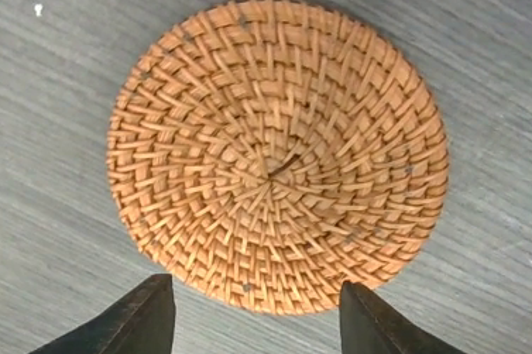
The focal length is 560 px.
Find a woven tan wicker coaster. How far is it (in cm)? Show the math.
Location: (277, 155)
Opposite edges: (114, 112), (442, 201)
Apparent span = sqrt((442 - 114)**2 + (201 - 112)**2) = 340 px
Actual span ~ 9.7 cm
Depth = focal length * actual span / apparent span = 560 * 9.7 / 340 = 16.0 cm
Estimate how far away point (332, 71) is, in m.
0.143
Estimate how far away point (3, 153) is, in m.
0.172
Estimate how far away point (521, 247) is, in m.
0.171
